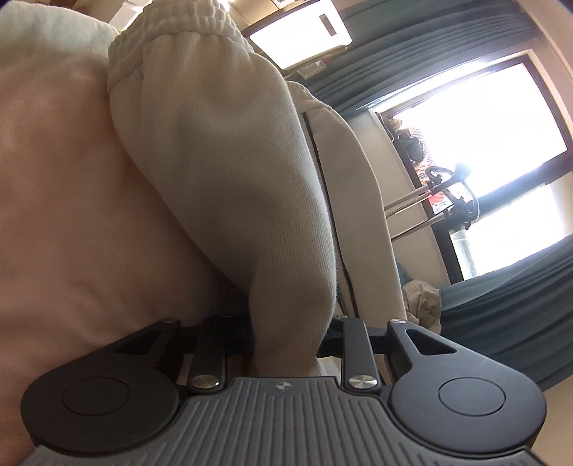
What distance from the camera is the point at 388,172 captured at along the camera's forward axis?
4.729 feet

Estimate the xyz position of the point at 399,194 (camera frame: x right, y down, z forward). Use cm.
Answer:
(66.5, -26.0, 142.9)

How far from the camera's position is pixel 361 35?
1241 mm

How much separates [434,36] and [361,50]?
49.2 cm

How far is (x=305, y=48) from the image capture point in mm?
904

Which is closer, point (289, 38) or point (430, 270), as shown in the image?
point (289, 38)

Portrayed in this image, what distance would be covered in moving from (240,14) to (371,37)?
3.142 ft

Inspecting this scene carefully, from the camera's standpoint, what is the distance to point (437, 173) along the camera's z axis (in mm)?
1193

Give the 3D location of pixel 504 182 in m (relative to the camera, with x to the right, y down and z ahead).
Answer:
(1.398, -0.360, 1.244)

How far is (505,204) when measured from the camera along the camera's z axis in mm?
1264

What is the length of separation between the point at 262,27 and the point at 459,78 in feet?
4.498

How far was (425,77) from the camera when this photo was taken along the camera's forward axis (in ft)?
3.821

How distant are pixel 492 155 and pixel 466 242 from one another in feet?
2.022

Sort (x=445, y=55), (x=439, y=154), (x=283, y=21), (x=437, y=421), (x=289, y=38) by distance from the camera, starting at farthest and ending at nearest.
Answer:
(x=439, y=154) → (x=445, y=55) → (x=289, y=38) → (x=283, y=21) → (x=437, y=421)

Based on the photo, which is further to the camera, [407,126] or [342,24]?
[407,126]

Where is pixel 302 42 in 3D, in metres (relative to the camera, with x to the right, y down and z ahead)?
(0.076, -0.788, 0.864)

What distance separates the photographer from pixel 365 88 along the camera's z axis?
131.5 centimetres

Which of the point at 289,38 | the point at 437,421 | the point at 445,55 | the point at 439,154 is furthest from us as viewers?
the point at 439,154

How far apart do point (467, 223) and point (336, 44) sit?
0.944 m

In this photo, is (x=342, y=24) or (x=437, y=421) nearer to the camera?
(x=437, y=421)

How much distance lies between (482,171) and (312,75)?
1232mm

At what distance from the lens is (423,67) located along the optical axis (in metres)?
1.144

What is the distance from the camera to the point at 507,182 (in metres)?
1.226
